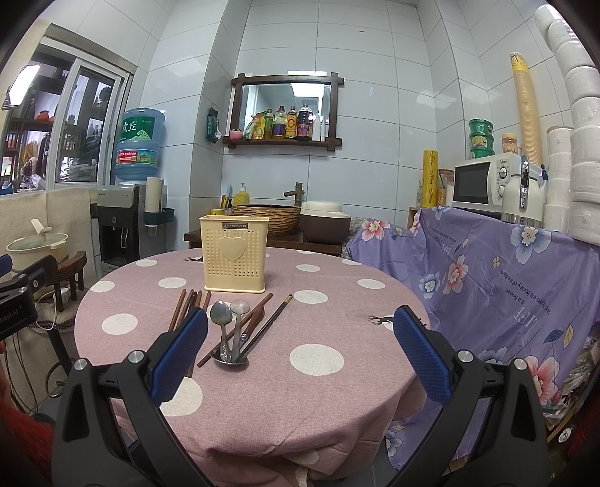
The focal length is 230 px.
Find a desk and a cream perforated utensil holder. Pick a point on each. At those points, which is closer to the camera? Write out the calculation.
Desk: pixel (263, 393), depth ≈ 21.1 cm
Cream perforated utensil holder: pixel (234, 255), depth ≈ 45.9 cm
Comparison: 21.1 < 45.9
Answer: desk
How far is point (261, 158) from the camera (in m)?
1.458
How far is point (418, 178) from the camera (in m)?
1.397
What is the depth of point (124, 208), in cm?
86.4
